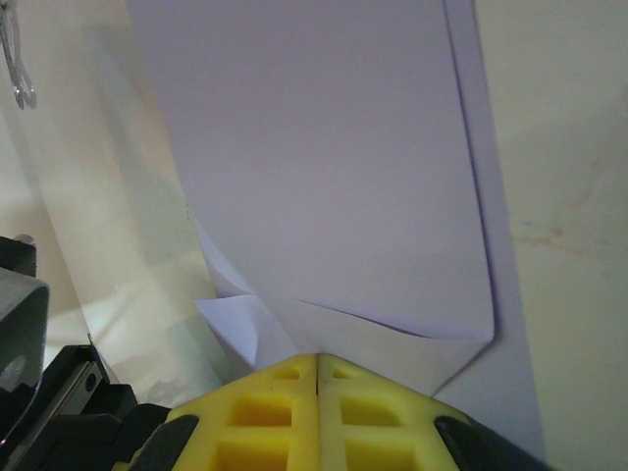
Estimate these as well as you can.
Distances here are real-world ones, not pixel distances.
distance from the spot at pixel (276, 93) to the spot at pixel (340, 102)? Answer: 1.8 cm
What's the straight distance from the spot at pixel (314, 357) over to the spot at pixel (527, 73)? Answer: 6.8 cm
At what distance from the camera does the spot at pixel (74, 296) appear? Answer: 62.6 cm
What distance separates the spot at pixel (309, 302) from the camera? Answer: 9.0 cm
What depth does the camera see the spot at pixel (276, 93) at? Answer: 7.8 cm
